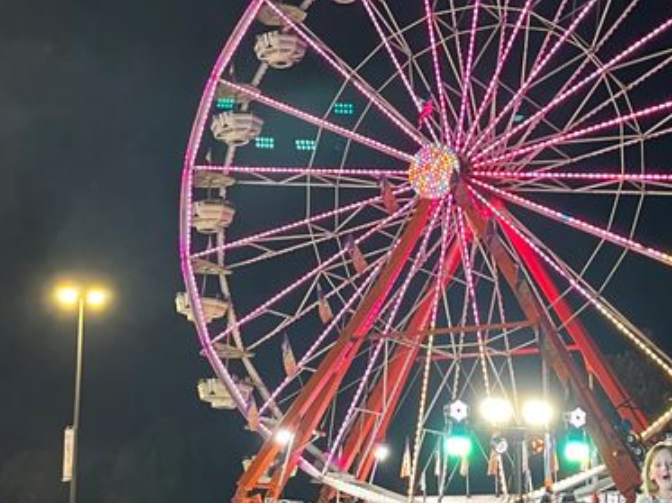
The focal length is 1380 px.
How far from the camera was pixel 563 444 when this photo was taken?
2446 cm

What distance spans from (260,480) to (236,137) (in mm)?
6890

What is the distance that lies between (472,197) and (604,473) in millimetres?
5760

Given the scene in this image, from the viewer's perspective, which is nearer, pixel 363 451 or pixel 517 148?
pixel 517 148

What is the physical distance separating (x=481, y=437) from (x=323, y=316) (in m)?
5.58

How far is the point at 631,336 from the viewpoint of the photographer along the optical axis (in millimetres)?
22136

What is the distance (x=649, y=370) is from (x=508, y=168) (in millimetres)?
32733

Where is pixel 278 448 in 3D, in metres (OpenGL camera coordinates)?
(-1.12, -3.81, -26.88)

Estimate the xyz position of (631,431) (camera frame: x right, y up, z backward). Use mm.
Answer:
(5180, -3162, -23975)

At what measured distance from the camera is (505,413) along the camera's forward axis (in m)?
22.0

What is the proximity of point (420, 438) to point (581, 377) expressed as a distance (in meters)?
2.98

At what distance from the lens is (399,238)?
2439cm

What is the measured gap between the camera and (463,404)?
962 inches

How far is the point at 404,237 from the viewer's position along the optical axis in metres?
24.1

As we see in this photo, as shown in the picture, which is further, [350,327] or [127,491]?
[127,491]

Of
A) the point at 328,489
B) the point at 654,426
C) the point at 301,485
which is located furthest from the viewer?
the point at 301,485

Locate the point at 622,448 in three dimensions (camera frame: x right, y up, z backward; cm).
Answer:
(477, -327, -2276)

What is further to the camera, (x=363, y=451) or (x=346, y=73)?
(x=363, y=451)

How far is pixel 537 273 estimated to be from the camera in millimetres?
23858

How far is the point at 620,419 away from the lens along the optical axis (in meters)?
24.2

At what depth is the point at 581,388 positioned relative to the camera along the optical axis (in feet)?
75.0

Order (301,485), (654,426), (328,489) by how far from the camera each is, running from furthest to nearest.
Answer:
(301,485), (328,489), (654,426)

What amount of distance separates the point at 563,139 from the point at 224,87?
22.8ft
